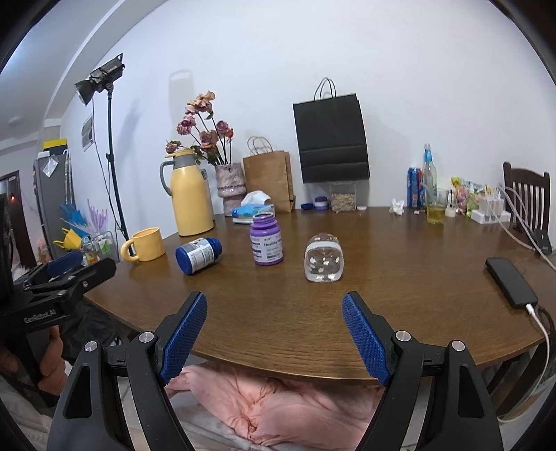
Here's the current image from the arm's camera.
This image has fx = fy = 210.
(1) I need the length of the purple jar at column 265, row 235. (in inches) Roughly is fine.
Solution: close to 4 inches
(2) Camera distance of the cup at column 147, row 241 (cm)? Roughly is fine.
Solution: Somewhere near 52 centimeters.
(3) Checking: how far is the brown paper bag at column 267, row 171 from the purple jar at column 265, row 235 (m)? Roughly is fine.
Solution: Around 0.55 meters, point to point.
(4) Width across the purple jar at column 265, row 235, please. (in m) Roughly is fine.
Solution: Maybe 0.06 meters.
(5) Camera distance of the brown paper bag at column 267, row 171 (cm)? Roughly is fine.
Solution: It's 88 centimeters away.
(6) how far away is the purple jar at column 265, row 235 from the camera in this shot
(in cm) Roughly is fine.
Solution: It's 41 centimeters away.
